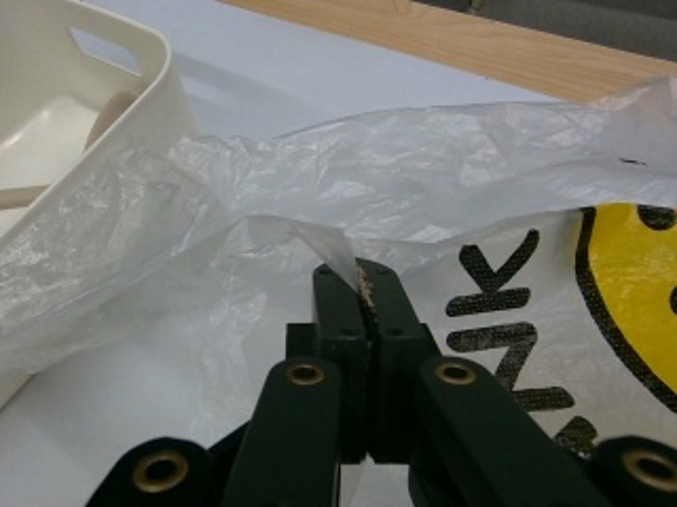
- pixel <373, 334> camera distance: 8.3 cm.
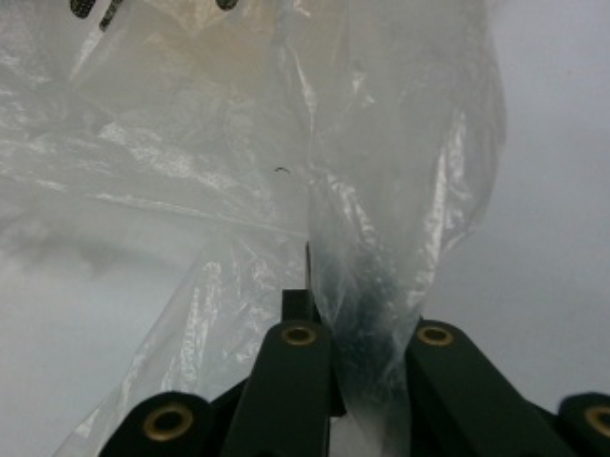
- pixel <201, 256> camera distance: 13.3 cm.
